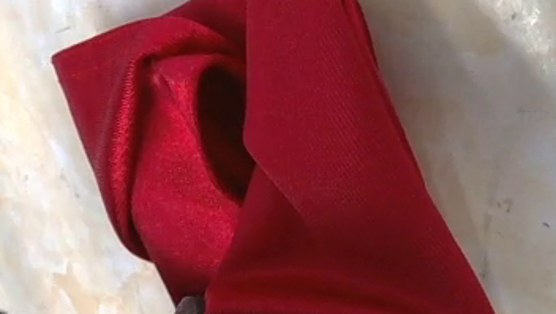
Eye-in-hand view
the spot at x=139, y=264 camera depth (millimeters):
240
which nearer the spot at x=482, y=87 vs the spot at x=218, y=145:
spot at x=482, y=87
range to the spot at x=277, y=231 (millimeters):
126
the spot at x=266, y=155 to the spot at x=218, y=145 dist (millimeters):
23
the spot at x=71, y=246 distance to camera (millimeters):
281
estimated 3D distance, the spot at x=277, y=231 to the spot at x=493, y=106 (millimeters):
43
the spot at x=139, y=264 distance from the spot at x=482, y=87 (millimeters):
155
